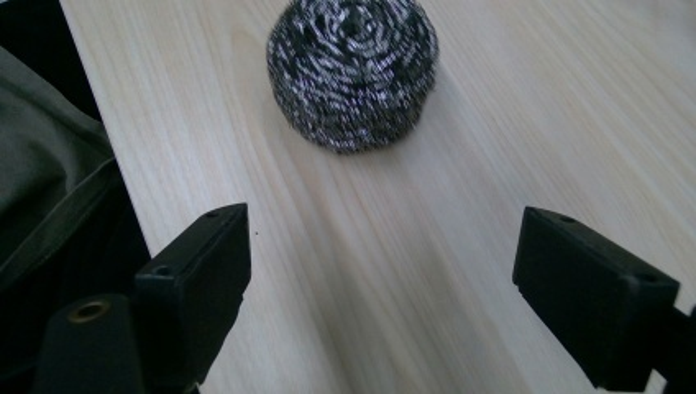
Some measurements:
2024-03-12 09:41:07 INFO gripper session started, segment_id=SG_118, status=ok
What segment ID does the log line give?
SG_118
The point at column 294, row 148 or the point at column 601, row 284: which one is farther away from the camera? Reply in plain English.
The point at column 294, row 148 is the farther one.
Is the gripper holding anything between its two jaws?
No, there is nothing held between the jaws.
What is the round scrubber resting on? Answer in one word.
Table
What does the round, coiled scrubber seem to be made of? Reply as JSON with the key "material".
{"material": "metal"}
whats closer to the camera the point at column 608, row 220 or the round steel-wool scrubber at column 353, row 69
Reply in plain English.
The round steel-wool scrubber at column 353, row 69 sits closer.
